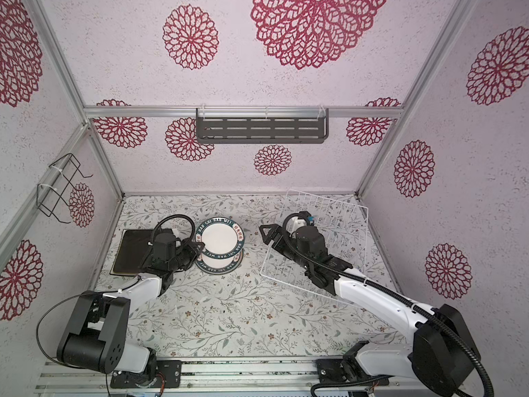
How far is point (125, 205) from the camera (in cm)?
119.0
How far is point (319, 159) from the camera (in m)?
1.148
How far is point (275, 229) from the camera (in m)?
0.731
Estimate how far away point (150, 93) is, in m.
0.902
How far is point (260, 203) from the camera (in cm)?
119.7
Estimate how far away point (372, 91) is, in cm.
90.7
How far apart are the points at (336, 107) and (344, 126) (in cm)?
10.4
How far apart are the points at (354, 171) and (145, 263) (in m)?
1.002
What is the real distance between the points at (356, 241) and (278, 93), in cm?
67.3
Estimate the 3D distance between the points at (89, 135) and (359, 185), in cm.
122.0
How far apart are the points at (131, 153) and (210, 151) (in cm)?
33.9
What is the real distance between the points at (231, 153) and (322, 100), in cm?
40.6
